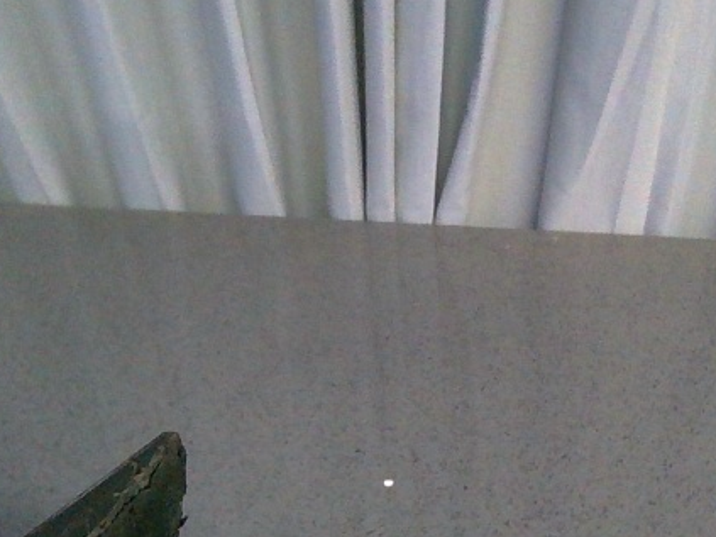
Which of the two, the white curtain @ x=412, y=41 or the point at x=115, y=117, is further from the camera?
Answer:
the point at x=115, y=117
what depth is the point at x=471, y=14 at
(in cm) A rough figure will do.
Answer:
57 cm
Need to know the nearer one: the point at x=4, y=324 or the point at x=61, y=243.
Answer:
the point at x=4, y=324
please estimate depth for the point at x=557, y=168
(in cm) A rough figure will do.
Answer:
62 cm
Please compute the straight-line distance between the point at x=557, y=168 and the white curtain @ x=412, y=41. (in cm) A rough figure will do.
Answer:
17 cm
